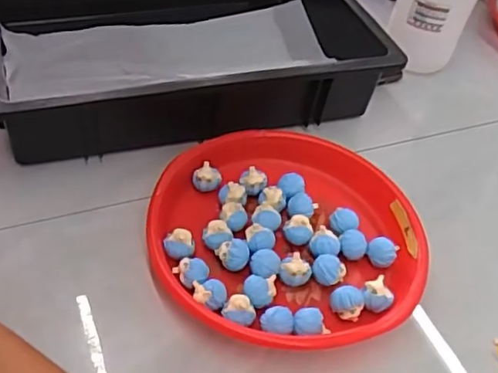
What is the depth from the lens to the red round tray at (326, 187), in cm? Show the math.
Edges: (145, 242), (428, 242)
Real size across the view ≈ 27.2 cm
Size in the image = 428 − 145 = 283 px
Focal length ≈ 570 px
Depth = focal length × real size / size in the image = 570 × 27.2 / 283 = 54.8 cm
